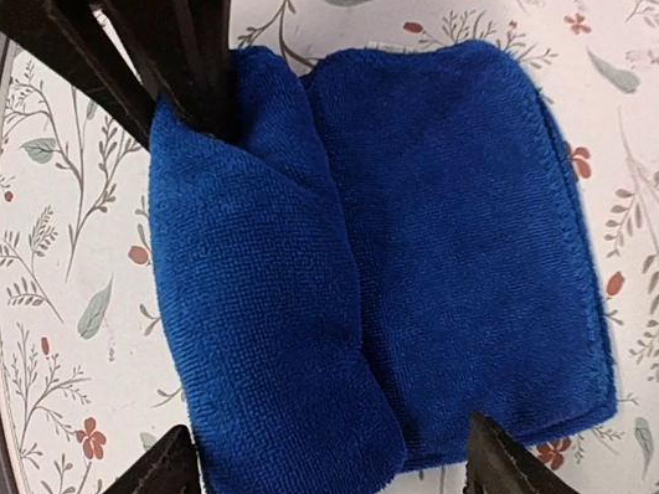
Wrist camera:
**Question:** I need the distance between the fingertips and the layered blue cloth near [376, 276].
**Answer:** about 0.060m

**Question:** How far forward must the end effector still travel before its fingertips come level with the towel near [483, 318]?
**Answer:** about 0.043m

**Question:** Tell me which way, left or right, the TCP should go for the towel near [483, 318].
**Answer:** right

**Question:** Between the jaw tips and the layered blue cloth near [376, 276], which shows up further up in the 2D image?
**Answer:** the layered blue cloth near [376, 276]

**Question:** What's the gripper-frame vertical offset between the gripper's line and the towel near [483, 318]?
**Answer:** up by 0.005m

